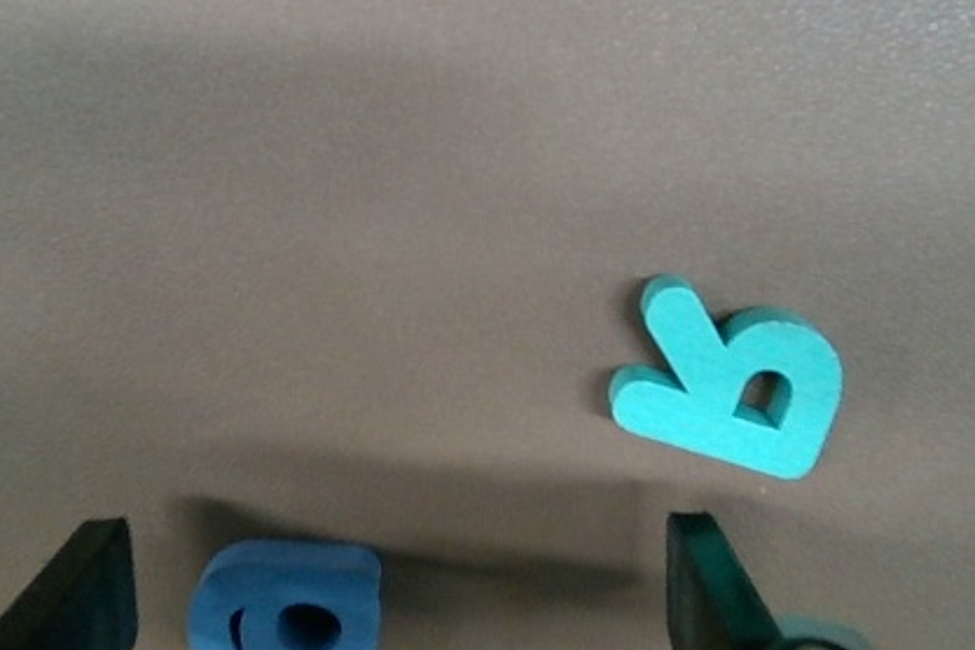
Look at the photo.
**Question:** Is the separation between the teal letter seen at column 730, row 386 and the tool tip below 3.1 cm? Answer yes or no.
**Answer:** No.

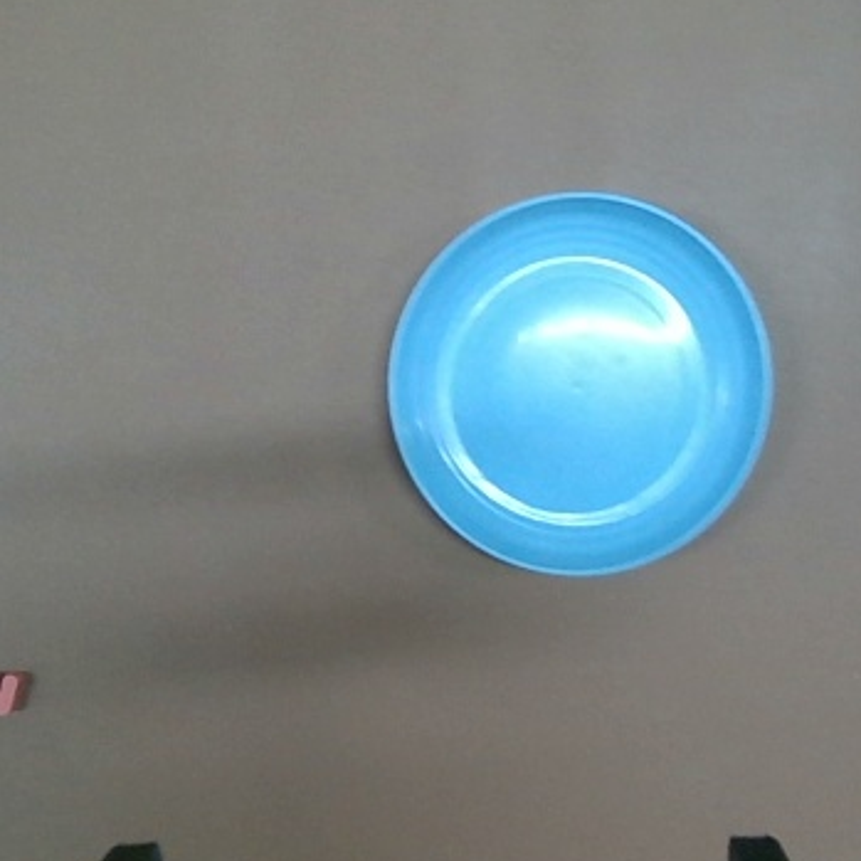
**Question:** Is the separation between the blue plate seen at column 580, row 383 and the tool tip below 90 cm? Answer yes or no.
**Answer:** Yes.

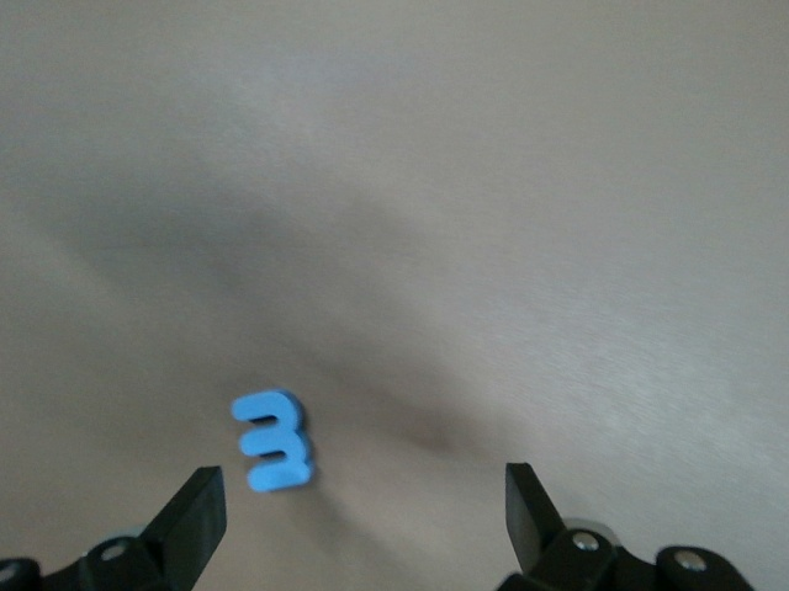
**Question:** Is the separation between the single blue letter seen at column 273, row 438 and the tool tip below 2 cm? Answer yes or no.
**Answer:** No.

